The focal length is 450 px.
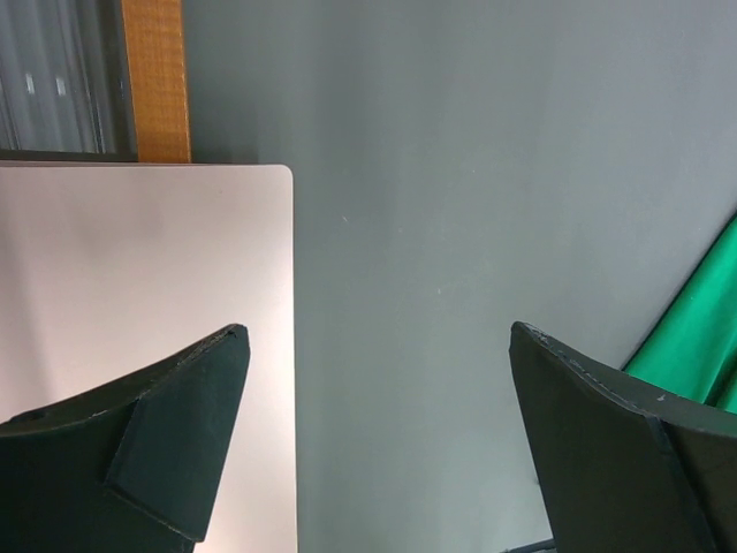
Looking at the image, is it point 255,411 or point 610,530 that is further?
point 255,411

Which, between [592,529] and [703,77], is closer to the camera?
[592,529]

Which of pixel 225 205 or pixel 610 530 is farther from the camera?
pixel 225 205

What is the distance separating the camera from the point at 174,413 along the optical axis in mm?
97

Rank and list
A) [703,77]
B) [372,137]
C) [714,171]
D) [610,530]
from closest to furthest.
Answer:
[610,530] → [372,137] → [703,77] → [714,171]

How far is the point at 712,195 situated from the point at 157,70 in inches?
13.26

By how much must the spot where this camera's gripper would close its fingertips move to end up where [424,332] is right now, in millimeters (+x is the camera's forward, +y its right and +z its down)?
(121, 29, 14)

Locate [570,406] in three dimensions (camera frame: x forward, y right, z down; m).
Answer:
(0.101, 0.044, 0.029)

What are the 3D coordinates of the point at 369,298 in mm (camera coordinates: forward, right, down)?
(252, -3, 12)

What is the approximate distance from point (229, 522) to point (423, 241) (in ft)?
0.630

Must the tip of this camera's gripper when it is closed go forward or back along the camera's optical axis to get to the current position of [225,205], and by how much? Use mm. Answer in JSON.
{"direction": "forward", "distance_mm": 37}

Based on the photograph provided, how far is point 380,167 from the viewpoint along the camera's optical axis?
0.228 metres

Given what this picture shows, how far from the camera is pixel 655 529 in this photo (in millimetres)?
71

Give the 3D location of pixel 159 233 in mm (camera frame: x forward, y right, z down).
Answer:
(182, -87, -18)

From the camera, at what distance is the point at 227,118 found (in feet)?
0.658

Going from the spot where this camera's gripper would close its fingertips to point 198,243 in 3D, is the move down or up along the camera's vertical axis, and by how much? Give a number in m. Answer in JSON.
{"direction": "up", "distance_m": 0.033}

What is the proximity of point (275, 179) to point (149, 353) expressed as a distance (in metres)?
0.096

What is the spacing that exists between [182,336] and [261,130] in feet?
0.330

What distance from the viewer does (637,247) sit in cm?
29.6

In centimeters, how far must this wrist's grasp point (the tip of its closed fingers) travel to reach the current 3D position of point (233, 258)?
8.3

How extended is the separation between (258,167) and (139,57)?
0.060 meters

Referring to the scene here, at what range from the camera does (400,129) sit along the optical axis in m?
0.225

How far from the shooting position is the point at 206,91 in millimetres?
195

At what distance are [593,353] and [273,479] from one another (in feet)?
0.758

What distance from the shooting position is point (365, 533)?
0.316 metres

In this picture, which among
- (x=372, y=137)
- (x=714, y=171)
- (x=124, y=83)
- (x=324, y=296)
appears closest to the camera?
(x=124, y=83)

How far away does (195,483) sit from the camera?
10.8 cm
